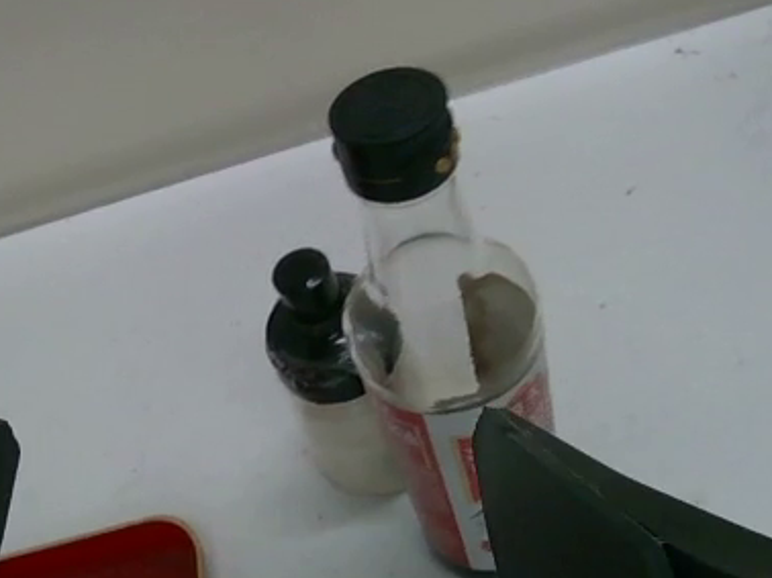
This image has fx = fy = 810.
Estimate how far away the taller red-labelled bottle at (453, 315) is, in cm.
25.3
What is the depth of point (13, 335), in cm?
58.2
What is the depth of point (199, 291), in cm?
55.0
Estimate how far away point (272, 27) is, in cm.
57.3
